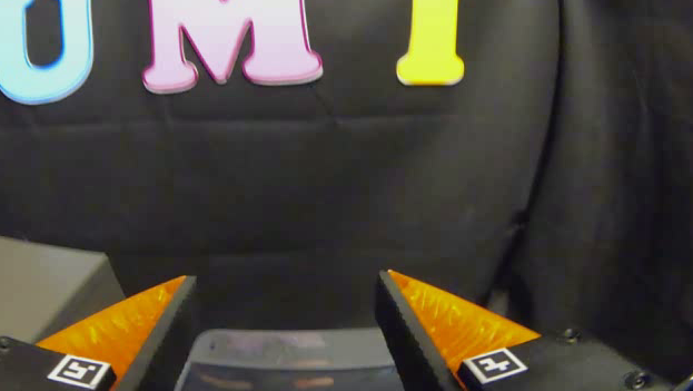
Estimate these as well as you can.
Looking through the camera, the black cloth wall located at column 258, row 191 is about 73.1 centimeters away.
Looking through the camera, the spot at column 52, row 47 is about 50.5 centimeters away.
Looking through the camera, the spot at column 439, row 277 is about 91.9 centimeters away.
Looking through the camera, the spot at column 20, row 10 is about 43.6 centimeters away.
